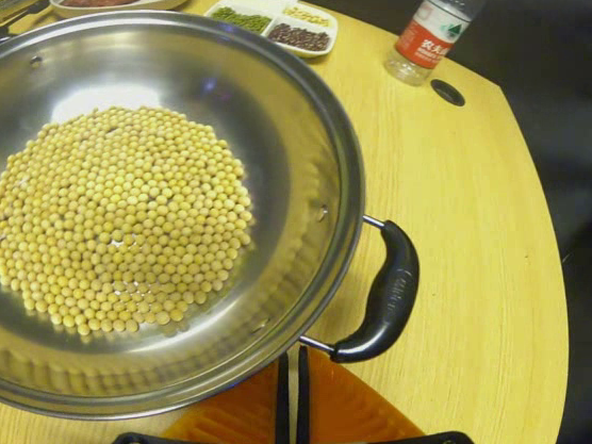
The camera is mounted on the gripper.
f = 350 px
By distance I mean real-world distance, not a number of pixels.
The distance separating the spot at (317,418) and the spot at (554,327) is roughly 29.3 cm.
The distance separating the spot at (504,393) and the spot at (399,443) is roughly 20.9 cm.
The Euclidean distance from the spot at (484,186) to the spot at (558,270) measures 13.8 cm.
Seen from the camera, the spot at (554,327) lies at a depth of 24.6 cm.
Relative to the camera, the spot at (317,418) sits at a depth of 8.8 cm.
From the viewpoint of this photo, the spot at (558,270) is 28.9 cm away.
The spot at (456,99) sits 40.4 cm from the camera.
